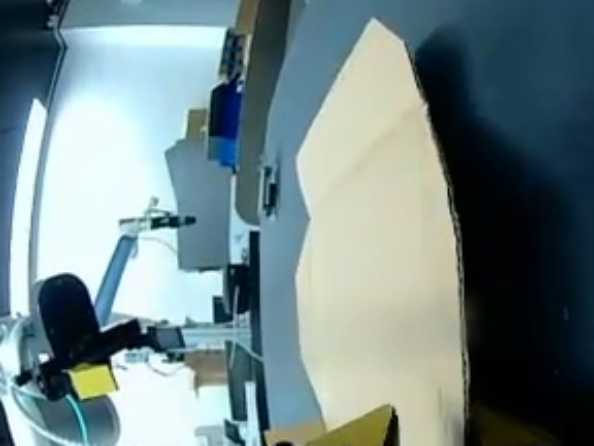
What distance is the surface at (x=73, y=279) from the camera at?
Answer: Somewhere near 406 millimeters.
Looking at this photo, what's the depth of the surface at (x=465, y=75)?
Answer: 128 millimeters or so.
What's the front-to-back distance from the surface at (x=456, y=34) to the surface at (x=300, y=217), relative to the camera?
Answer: The surface at (x=300, y=217) is farther by 281 millimeters.
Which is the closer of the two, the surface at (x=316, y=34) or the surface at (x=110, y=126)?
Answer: It looks like the surface at (x=316, y=34) is nearer.
